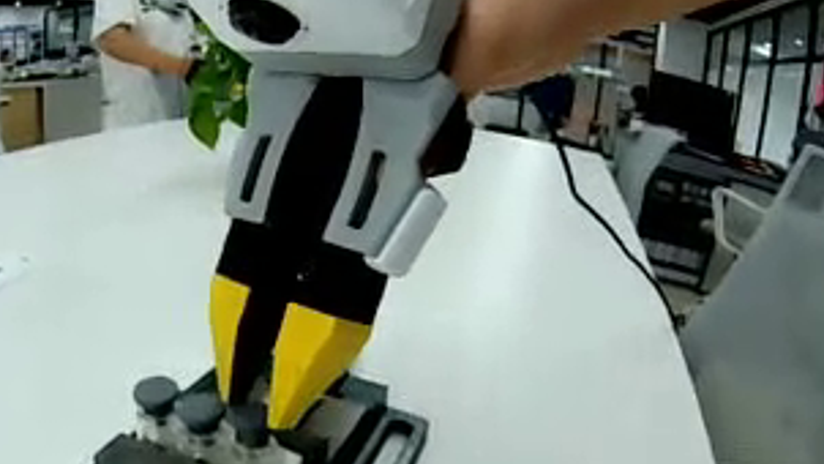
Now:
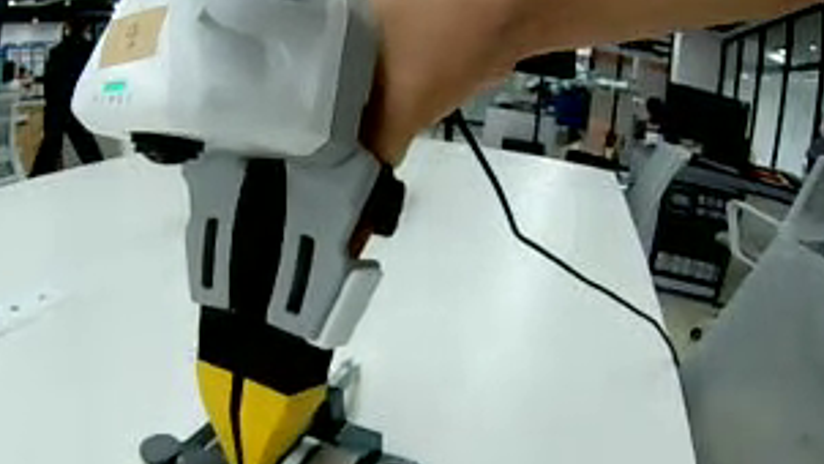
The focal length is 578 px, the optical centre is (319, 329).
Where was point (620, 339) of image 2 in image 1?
[624, 302]
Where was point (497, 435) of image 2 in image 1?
[504, 393]
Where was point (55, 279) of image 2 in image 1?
[39, 243]
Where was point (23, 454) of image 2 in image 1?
[4, 411]
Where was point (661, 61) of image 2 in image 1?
[645, 51]
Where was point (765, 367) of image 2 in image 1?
[771, 330]
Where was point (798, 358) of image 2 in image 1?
[804, 320]
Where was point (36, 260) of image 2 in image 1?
[19, 225]
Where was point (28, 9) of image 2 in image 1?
out of view
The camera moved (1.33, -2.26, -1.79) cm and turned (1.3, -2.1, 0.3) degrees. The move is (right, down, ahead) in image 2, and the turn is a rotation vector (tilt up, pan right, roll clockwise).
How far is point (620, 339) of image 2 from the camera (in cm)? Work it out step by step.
In image 1: (624, 302)
Lens distortion: too large to triangulate
Estimated depth ≈ 52.9 cm
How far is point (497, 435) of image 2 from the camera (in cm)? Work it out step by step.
In image 1: (504, 393)
Lens distortion: too large to triangulate
Estimated depth ≈ 37.7 cm
